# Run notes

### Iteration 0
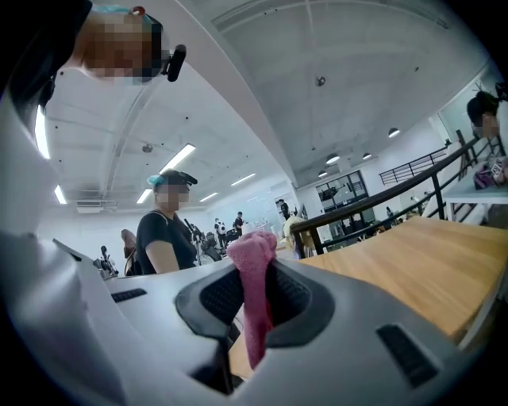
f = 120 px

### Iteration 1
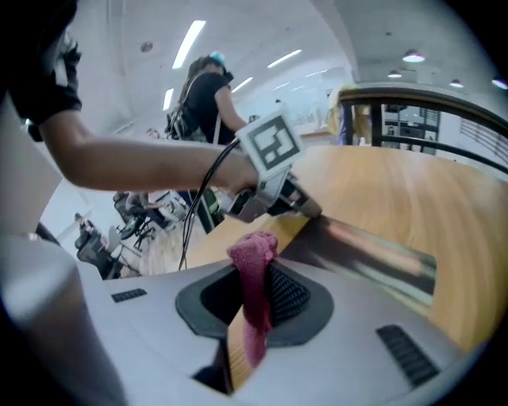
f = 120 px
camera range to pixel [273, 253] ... 10.5 centimetres.
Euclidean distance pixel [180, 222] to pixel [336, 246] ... 261.9 centimetres.
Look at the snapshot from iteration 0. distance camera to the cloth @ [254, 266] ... 9.0 centimetres.
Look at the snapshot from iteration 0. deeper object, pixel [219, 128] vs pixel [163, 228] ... Pixel [219, 128].
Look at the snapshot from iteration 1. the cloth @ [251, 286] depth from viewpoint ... 8.5 centimetres.
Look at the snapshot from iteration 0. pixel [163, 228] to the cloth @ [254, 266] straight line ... 54.4 centimetres.
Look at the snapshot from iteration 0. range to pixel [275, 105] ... 241.2 centimetres.
